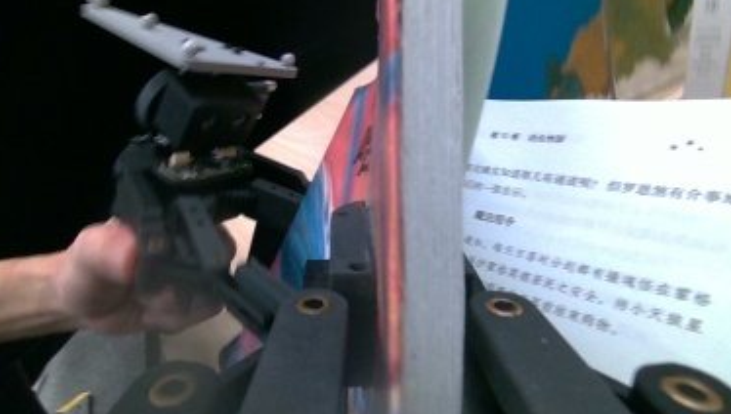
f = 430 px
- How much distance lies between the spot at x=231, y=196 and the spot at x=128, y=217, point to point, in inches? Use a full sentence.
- The segment joining the spot at x=231, y=196 and the spot at x=128, y=217 has a length of 2 inches.
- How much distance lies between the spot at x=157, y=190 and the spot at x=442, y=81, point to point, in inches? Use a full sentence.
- The segment joining the spot at x=157, y=190 and the spot at x=442, y=81 has a length of 6 inches.
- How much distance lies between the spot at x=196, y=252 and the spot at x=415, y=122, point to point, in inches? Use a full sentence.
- The segment joining the spot at x=196, y=252 and the spot at x=415, y=122 has a length of 5 inches.
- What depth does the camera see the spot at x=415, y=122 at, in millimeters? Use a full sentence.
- The z-distance from the camera to the spot at x=415, y=122 is 65 millimeters.
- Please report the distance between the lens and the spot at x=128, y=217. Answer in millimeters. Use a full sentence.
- The estimated depth of the spot at x=128, y=217 from the camera is 168 millimeters.
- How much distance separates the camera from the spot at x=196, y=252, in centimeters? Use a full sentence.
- The estimated depth of the spot at x=196, y=252 from the camera is 16 centimeters.
